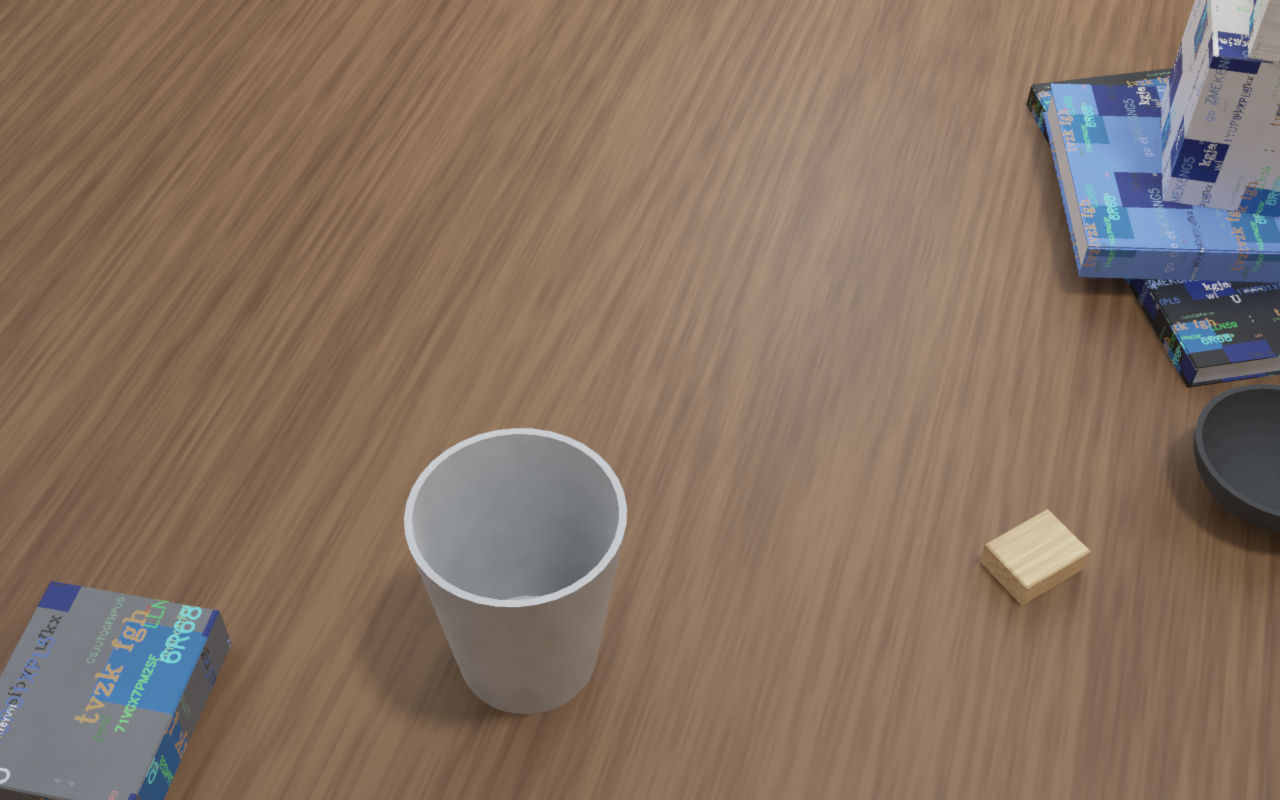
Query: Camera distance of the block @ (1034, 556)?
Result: 27.2 inches
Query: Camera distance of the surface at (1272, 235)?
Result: 31.5 inches
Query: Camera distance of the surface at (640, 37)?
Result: 38.2 inches
